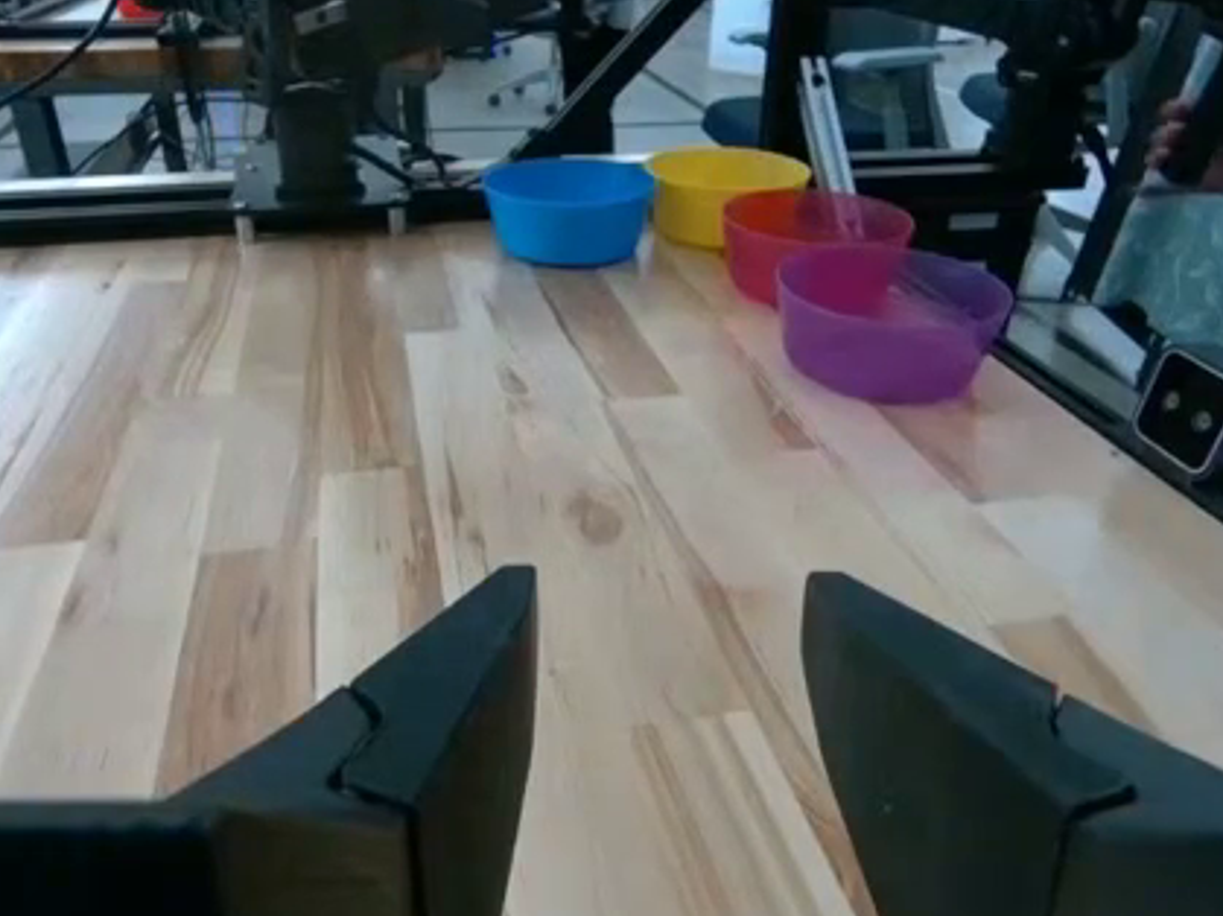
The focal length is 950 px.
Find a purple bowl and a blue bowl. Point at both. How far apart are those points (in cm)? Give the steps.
Purple bowl: pixel (897, 342), depth ≈ 45.0 cm
Blue bowl: pixel (588, 226), depth ≈ 62.7 cm
Difference in the image plane ≈ 17.9 cm
Depth difference = 62.7 − 45.0 = 17.7 cm
Total distance = √(difference in the image plane² + depth difference²) = √(17.9² + 17.7²) = 25.2 cm
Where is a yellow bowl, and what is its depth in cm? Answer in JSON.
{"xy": [748, 164], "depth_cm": 69.3}
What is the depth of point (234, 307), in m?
0.576
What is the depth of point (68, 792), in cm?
26.6
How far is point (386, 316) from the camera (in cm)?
56.9
